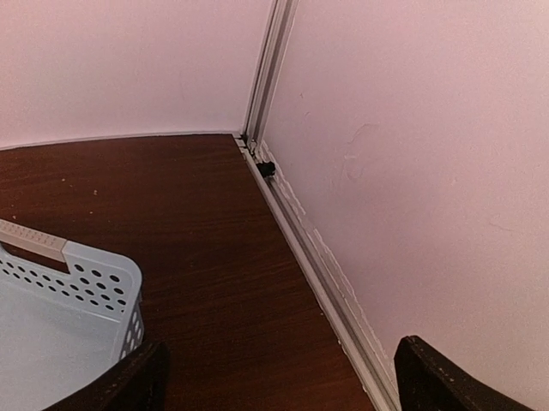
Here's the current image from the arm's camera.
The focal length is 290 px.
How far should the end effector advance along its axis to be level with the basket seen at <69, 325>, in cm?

Around 6.9cm forward.

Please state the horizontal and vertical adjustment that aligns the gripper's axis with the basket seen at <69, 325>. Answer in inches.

To center the basket seen at <69, 325> on the tool axis, the gripper moves 7.1in left and 3.4in down.

